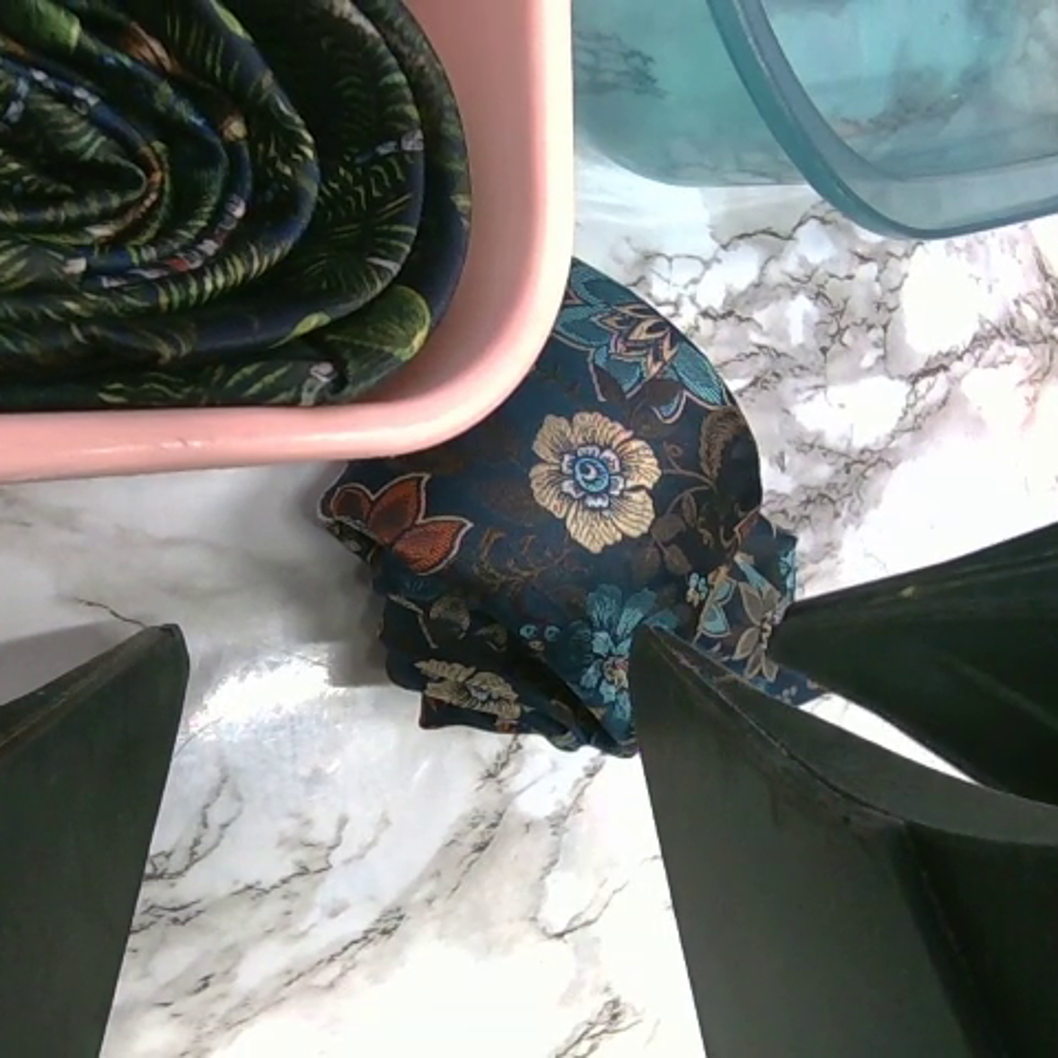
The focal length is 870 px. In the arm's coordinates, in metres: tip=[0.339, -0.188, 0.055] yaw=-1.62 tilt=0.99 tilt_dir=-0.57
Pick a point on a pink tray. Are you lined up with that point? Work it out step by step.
Pink tray: at (503, 49)
Where the gripper would land if lowered straight down: (296, 621)
Error right in the picture ≈ -0.014 m (measured in the arm's xy plane; from this camera angle, the point appears right of the landing spot)
Error up in the picture ≈ 0.079 m
Picture right, in the arm's axes = (cos(yaw), sin(yaw)) = (cos(-1.62), sin(-1.62)) = (-0.049, -0.999)
Picture up, in the arm's axes = (-sin(yaw), cos(yaw)) = (0.999, -0.049)
Move = error right * picture right + error up * picture up = -0.014 * (-0.049, -0.999) + 0.079 * (0.999, -0.049) = (0.080, 0.010) m
Goal = tip + move = (0.339, -0.188) + (0.080, 0.010) = (0.419, -0.178) m
Length of the move = sqrt(0.080^2 + 0.010^2) = 0.081 m
Lined up (within 0.02 m)? 0.081 >= 0.02, so no
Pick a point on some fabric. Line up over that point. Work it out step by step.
Fabric: at (591, 516)
Where the gripper would land if lowered straight down: (296, 621)
Error right in the picture ≈ 0.029 m
Error up in the picture ≈ 0.022 m
Picture right, in the arm's axes = (cos(yaw), sin(yaw)) = (cos(-1.62), sin(-1.62)) = (-0.049, -0.999)
Picture up, in the arm's axes = (-sin(yaw), cos(yaw)) = (0.999, -0.049)
Move = error right * picture right + error up * picture up = 0.029 * (-0.049, -0.999) + 0.022 * (0.999, -0.049) = (0.021, -0.030) m
Goal = tip + move = (0.339, -0.188) + (0.021, -0.030) = (0.360, -0.218) m
Length of the move = sqrt(0.021^2 + (-0.030)^2) = 0.037 m
Already lined up (within 0.02 m)? 0.037 >= 0.02, so no
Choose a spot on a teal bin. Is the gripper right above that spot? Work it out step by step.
Teal bin: at (933, 115)
Where the gripper would land if lowered straight down: (296, 621)
Error right in the picture ≈ 0.260 m
Error up in the picture ≈ 0.164 m
Picture right, in the arm's axes = (cos(yaw), sin(yaw)) = (cos(-1.62), sin(-1.62)) = (-0.049, -0.999)
Picture up, in the arm's axes = (-sin(yaw), cos(yaw)) = (0.999, -0.049)
Move = error right * picture right + error up * picture up = 0.260 * (-0.049, -0.999) + 0.164 * (0.999, -0.049) = (0.151, -0.268) m
Goal = tip + move = (0.339, -0.188) + (0.151, -0.268) = (0.490, -0.456) m
Length of the move = sqrt(0.151^2 + (-0.268)^2) = 0.308 m
Lined up (within 0.02 m)? 0.308 >= 0.02, so no
